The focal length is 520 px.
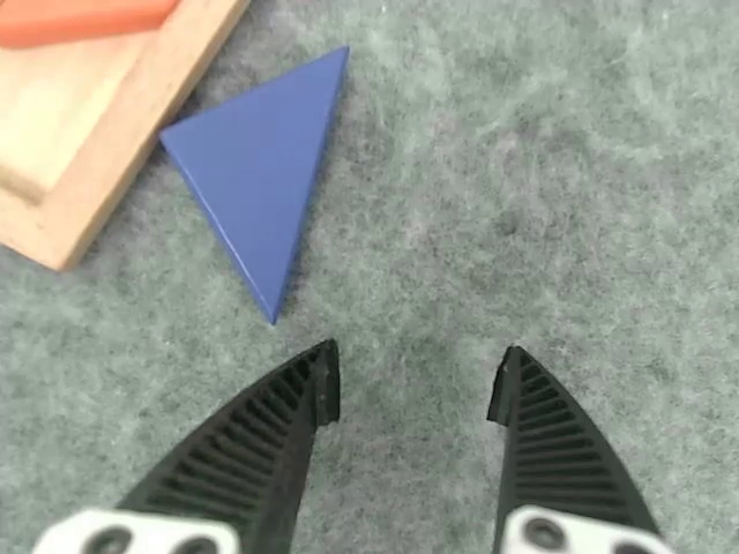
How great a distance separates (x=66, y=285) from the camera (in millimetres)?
117

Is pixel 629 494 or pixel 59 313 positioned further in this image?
pixel 59 313

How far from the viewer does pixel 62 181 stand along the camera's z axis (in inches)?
4.22

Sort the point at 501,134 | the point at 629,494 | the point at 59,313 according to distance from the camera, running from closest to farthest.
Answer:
the point at 629,494 → the point at 59,313 → the point at 501,134

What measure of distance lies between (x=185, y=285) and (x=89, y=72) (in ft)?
0.166

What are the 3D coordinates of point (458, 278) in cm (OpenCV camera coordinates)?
(2.5, 0.2, 13.7)

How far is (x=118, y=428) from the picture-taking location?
0.120 m

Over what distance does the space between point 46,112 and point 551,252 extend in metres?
0.125

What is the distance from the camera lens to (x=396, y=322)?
0.133 meters

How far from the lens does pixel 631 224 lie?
147 millimetres

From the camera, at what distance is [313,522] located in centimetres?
12.9

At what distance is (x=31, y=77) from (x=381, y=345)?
99 millimetres

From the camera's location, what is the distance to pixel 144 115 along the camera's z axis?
0.363 ft

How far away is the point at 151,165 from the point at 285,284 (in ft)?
0.134

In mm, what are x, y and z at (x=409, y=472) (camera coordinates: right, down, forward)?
(12, 51, 134)

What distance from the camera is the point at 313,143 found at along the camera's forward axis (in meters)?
0.118
